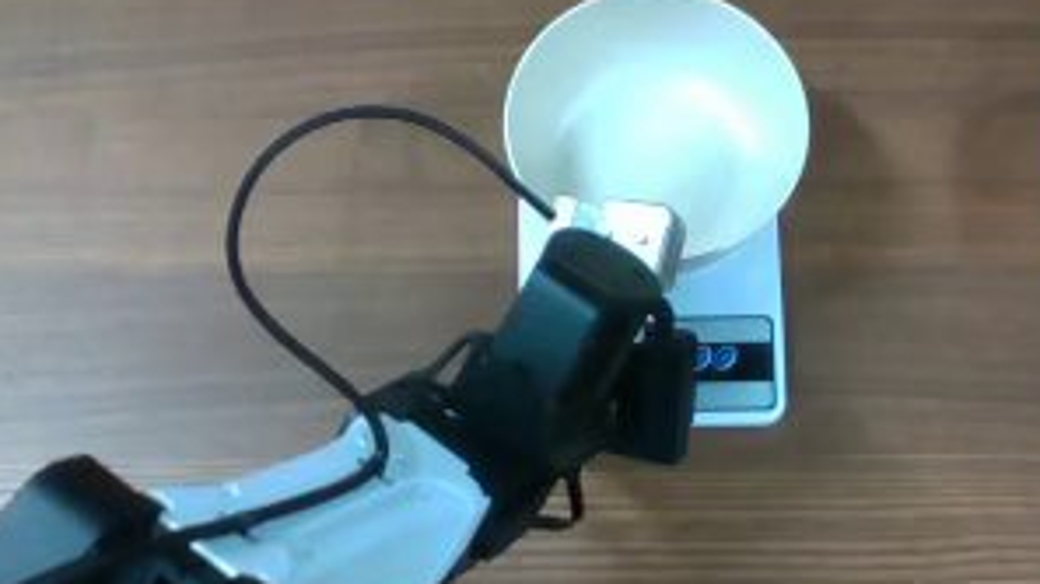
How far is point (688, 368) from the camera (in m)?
0.797
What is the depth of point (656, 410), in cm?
81.0
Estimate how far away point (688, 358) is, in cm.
79.6
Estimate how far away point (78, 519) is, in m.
0.469
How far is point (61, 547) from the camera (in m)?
0.466
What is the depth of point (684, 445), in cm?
81.2
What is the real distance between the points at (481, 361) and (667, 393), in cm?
13.5
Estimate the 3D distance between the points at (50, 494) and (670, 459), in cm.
39.7
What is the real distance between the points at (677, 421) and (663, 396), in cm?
1.4
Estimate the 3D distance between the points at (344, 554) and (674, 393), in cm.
29.5
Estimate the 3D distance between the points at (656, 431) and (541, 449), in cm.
12.4
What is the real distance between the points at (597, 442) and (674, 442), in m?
0.052
